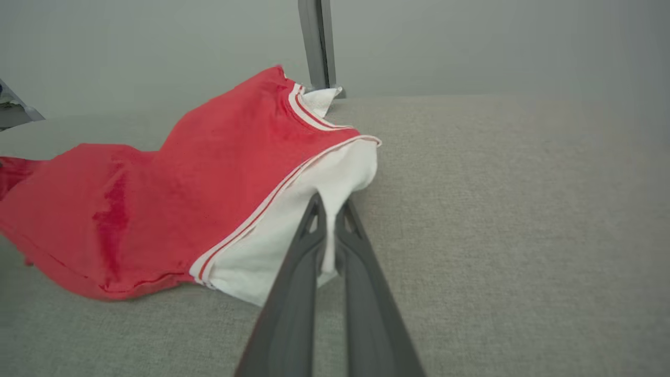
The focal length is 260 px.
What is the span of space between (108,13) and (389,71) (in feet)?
2.134

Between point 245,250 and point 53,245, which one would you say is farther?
point 53,245

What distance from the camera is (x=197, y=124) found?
23.5 centimetres

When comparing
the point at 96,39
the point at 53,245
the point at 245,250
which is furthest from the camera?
the point at 96,39

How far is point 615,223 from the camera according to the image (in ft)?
0.614

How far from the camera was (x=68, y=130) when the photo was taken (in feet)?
1.254

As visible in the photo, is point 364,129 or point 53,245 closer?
point 53,245

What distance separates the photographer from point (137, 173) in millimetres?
216

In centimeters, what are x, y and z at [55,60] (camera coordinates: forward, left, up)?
(64.7, 75.4, 33.8)

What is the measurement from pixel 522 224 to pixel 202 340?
0.785 feet

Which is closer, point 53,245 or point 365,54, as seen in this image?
point 53,245

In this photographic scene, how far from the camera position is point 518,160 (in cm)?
23.8

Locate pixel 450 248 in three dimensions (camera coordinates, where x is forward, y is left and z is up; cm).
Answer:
(18.4, -8.4, -4.5)

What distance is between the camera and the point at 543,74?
1.773 ft

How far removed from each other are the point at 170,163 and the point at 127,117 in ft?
0.901

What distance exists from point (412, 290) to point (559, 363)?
8.8 cm

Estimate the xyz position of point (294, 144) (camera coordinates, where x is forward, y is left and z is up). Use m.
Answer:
(0.258, 0.039, 0.041)

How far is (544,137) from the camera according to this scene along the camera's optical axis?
0.849 ft

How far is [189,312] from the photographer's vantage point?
16.9 cm

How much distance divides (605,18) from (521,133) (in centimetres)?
44.8

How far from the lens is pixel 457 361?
141mm

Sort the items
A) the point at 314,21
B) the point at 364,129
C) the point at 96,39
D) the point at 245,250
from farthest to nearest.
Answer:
the point at 96,39
the point at 314,21
the point at 364,129
the point at 245,250

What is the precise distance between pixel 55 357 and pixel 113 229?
9.2 cm
